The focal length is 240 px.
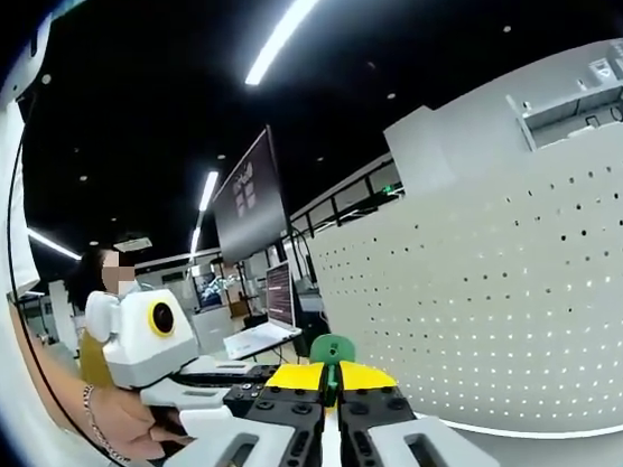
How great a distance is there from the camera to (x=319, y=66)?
1820 mm

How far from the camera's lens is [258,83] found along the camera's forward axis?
1.637m

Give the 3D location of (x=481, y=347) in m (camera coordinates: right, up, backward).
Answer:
(0.209, -0.138, -0.212)

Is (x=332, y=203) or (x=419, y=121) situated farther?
(x=332, y=203)

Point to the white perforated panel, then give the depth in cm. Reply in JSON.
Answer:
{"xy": [515, 301], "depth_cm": 17.7}

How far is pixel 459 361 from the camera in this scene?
9.33 inches

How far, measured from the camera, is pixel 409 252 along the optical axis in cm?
29.9

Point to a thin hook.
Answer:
[331,369]

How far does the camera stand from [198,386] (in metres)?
0.119

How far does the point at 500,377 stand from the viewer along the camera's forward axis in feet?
0.601

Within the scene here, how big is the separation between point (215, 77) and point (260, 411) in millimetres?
2291

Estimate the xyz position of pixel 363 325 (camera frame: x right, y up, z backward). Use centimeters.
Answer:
(9.2, -16.4, -39.5)

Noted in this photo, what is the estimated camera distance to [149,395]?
96mm

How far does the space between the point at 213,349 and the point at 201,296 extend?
132.7 centimetres

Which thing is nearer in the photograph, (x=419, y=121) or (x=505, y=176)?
(x=505, y=176)

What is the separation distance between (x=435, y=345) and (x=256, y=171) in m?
0.700

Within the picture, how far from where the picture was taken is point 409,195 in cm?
274.7

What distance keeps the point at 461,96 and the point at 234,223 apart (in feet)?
9.391

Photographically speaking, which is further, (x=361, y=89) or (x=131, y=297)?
(x=361, y=89)
